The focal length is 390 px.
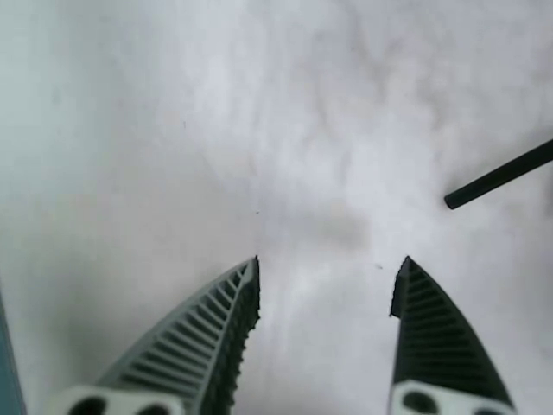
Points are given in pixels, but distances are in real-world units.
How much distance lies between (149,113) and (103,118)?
0.059 feet

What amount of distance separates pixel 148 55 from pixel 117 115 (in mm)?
24

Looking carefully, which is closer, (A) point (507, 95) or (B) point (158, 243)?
(A) point (507, 95)

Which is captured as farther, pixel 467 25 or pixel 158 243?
pixel 158 243

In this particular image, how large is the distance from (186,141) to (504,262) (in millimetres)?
115

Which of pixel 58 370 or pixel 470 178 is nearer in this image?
pixel 470 178

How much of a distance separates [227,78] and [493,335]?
4.93 inches

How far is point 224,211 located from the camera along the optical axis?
0.460ft

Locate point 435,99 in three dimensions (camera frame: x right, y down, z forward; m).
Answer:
(0.053, -0.033, 0.126)

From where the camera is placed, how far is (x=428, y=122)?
0.127m

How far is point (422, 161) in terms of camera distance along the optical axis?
0.129m

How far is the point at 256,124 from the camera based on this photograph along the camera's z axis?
135 millimetres

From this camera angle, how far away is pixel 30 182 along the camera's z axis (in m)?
0.150

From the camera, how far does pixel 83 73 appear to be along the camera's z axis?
142mm

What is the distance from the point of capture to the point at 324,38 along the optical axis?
12.8 cm

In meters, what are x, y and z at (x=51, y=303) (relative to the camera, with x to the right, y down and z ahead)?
(-0.085, 0.039, 0.154)

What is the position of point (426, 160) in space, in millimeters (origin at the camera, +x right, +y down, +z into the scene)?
(52, -14, 129)

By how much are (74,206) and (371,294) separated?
114 mm

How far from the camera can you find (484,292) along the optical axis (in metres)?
0.131

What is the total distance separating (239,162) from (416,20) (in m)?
0.072

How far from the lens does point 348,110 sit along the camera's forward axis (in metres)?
0.130
